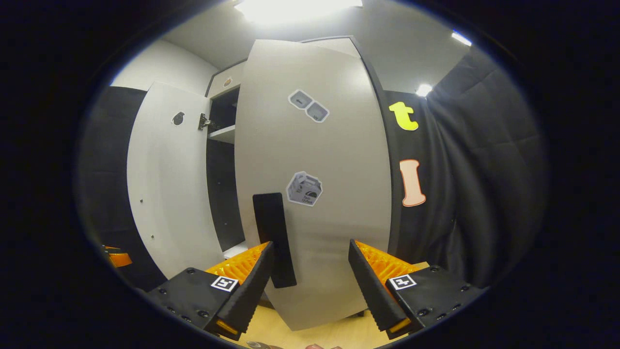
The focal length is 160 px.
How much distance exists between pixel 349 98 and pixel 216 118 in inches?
19.98

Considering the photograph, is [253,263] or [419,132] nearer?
[253,263]

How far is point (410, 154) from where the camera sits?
782 millimetres

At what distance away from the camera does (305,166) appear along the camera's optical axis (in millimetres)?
258

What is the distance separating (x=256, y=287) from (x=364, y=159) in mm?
245

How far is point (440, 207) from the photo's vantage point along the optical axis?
2.274ft

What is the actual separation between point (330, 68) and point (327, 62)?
0.03 m

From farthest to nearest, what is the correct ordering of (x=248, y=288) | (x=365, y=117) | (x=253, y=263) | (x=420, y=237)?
(x=420, y=237) > (x=365, y=117) > (x=253, y=263) > (x=248, y=288)

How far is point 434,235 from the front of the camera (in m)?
0.68

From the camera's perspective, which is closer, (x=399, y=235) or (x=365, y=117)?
(x=365, y=117)

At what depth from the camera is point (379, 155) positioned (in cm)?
24.0

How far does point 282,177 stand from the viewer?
0.865 ft

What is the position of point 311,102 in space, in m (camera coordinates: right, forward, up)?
(0.001, 0.253, 0.160)

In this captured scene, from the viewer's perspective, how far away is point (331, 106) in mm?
249

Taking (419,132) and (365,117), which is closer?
(365,117)

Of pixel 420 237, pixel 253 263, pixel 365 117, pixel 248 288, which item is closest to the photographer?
pixel 248 288

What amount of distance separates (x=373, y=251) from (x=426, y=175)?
36.23 inches

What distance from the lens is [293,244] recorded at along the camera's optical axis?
26.5 centimetres

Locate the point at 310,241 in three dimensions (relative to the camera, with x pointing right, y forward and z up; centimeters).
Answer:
(-0.2, 26.0, -13.3)

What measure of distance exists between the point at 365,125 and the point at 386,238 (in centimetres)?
23.6

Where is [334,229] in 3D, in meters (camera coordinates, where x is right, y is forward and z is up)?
(0.042, 0.254, -0.102)

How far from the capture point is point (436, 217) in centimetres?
69.5

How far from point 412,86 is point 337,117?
1242mm
